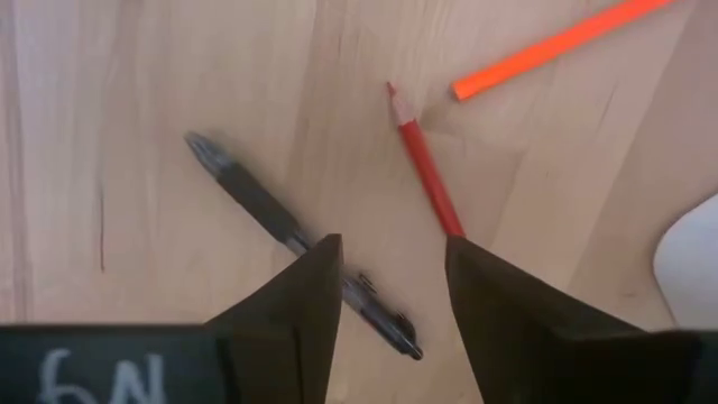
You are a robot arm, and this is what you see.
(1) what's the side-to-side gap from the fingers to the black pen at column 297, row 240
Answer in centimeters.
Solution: 3.5 cm left
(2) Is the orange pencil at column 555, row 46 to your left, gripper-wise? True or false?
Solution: false
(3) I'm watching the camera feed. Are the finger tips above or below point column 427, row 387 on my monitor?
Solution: above
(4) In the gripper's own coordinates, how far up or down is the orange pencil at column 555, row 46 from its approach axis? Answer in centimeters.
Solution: 6.3 cm up
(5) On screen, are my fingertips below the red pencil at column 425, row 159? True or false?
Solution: true
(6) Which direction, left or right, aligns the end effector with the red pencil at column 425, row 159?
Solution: right
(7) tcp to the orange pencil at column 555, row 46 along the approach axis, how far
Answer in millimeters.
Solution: approximately 50 mm
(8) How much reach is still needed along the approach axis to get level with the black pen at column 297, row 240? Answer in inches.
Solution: approximately 1.3 in
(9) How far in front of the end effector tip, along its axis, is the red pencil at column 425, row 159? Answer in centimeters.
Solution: approximately 4.2 cm
